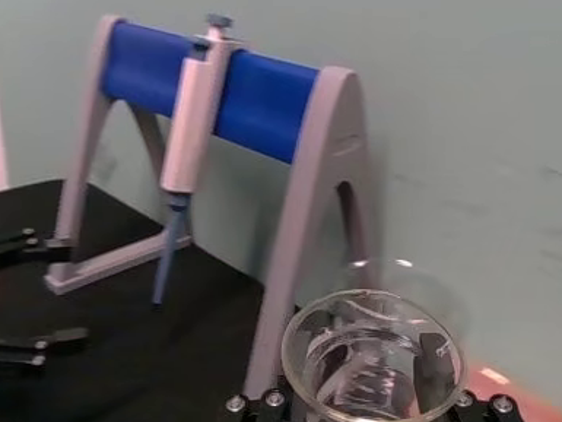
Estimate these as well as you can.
[request] What's the depth to the spot at (545, 50) in mm? Reply in plain English.
[reply] The z-distance from the camera to the spot at (545, 50) is 357 mm.
[request] Verify: the spot at (429, 129) has smaller depth from the camera than the spot at (523, 22).
[reply] nope
[request] How distant is the spot at (365, 15) from the spot at (194, 323) in mm? Reply in plain English.
[reply] The vector from the spot at (194, 323) to the spot at (365, 15) has a length of 327 mm.
[request] The spot at (286, 113) or the spot at (194, 323): which one is farther away from the camera? Reply in plain English.
[reply] Seen from the camera, of the spot at (286, 113) and the spot at (194, 323) the further one is the spot at (194, 323).
[request] Find the distance between the spot at (101, 389) and the camera. I need it in mm. Reply in plain English.
[reply] Along the camera's viewing axis, the spot at (101, 389) is 488 mm out.
